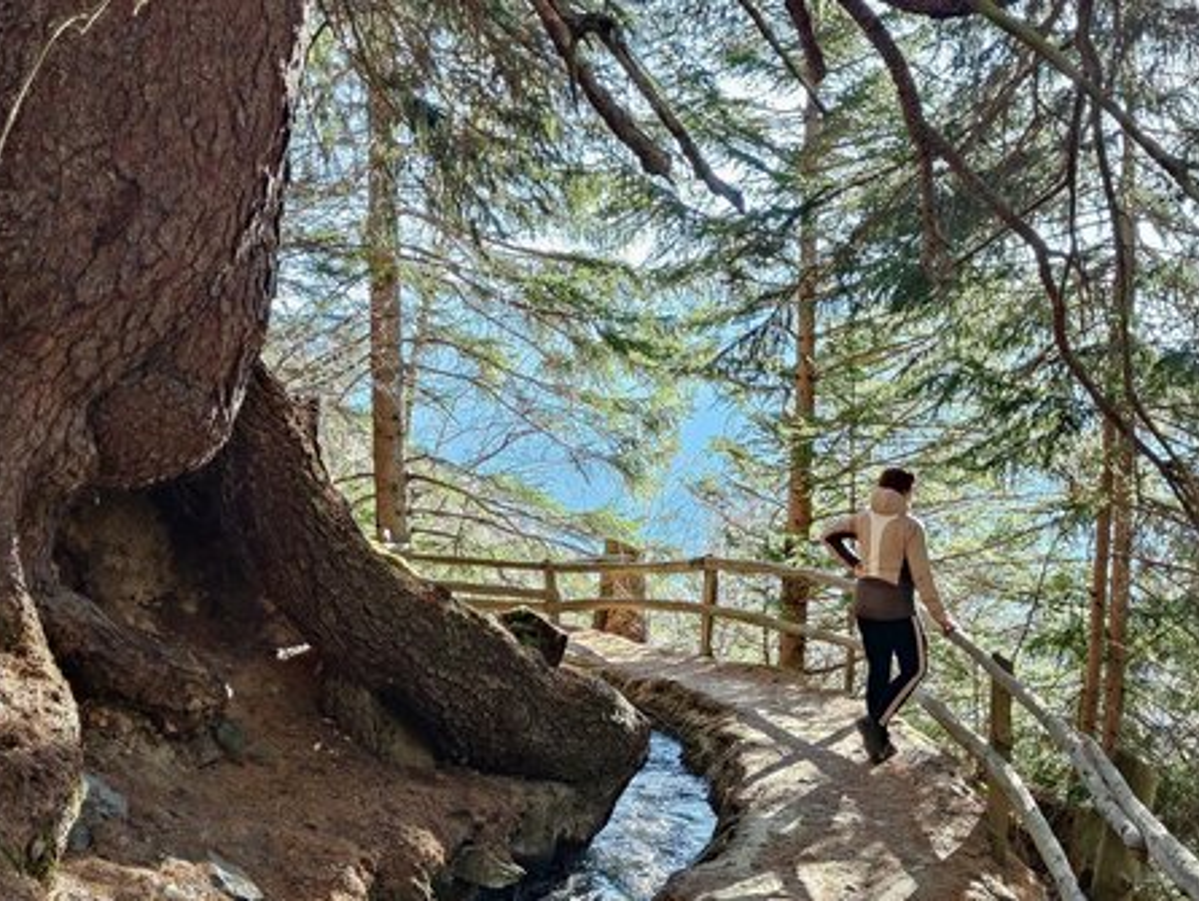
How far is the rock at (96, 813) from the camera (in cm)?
371.5
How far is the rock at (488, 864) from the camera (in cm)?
489.6
